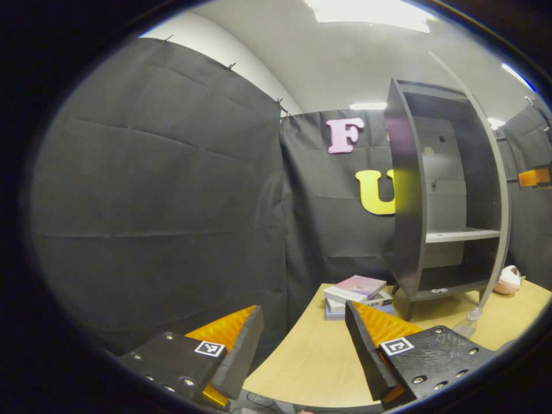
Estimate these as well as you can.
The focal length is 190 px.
Tell me if the dark grey cabinet at column 409, row 230 is beyond 120 centimeters from the camera.
No.
distance camera the point at column 212, row 245
Roughly is fine.
Roughly 74 centimeters.
camera to the point at column 320, row 166 distance pls
Roughly is fine.
Roughly 122 centimeters.
How much distance separates the camera from the point at column 356, row 266? Roughly is fine.
Roughly 100 centimeters.
Is the point at column 359, row 231 set back farther from the camera than the point at column 301, row 186?
No.
So how far away from us is the point at column 271, row 336 in this picture? Roughly is fine.
Roughly 93 centimeters.
Depth estimate for the point at column 230, row 159, please. Roughly is fine.
Roughly 87 centimeters.
